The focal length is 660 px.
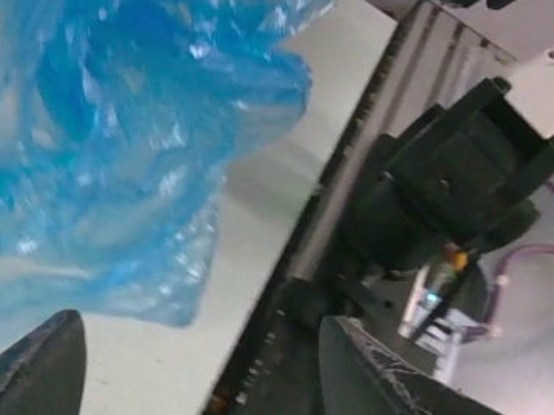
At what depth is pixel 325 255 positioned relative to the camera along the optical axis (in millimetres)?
472

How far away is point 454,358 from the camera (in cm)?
47.9

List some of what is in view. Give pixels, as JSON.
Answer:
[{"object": "bag", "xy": [8, 111]}]

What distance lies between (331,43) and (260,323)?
0.946ft

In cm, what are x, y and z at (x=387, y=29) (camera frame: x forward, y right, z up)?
(65.3, 10.1, 16.7)

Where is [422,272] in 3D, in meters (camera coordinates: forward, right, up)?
(0.497, 0.105, -0.049)

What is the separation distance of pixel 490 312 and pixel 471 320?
0.02m

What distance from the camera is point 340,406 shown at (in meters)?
0.12

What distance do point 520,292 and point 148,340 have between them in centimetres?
31.0

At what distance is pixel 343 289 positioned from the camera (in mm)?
456

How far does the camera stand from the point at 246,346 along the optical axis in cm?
41.8

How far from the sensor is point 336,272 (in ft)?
1.53

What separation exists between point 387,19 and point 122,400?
1.504 feet

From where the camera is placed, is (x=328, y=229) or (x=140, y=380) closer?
(x=140, y=380)

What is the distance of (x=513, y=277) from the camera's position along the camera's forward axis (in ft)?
1.80

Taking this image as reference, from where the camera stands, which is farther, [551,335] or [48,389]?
[551,335]

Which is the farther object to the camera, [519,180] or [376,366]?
[519,180]

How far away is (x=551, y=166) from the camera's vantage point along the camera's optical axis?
387 millimetres
